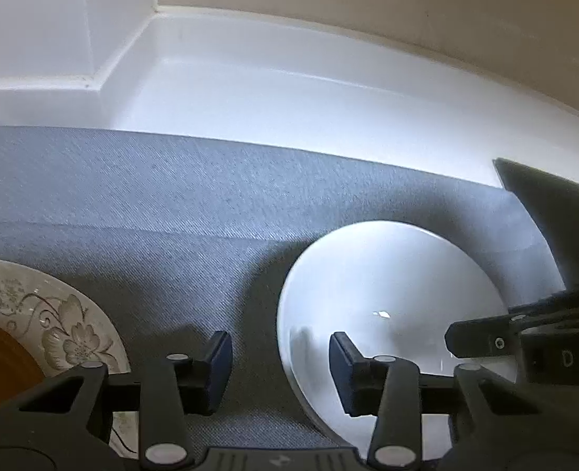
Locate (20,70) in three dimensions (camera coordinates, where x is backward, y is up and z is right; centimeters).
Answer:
(-22.8, 12.8, -20.4)

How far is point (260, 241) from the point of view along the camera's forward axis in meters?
0.243

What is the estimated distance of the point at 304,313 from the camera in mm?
173

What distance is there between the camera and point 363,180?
11.33 inches

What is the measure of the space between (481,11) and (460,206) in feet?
0.706

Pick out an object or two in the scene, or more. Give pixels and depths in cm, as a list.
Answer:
- flowered plate (53, 321): 16.4 cm

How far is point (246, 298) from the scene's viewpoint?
220mm

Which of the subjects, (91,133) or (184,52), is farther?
(184,52)

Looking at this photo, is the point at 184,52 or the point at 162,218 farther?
the point at 184,52

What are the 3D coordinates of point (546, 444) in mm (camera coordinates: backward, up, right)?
(-54, -39, 49)

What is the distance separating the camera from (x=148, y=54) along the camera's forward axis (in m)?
0.330

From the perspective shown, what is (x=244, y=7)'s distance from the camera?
0.335 meters

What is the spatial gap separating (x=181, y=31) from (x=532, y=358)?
15.14 inches

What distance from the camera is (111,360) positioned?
15.4 cm

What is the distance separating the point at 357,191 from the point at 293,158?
0.171 ft

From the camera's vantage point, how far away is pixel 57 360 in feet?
0.518

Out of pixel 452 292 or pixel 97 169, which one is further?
pixel 97 169

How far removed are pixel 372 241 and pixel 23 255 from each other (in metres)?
0.203
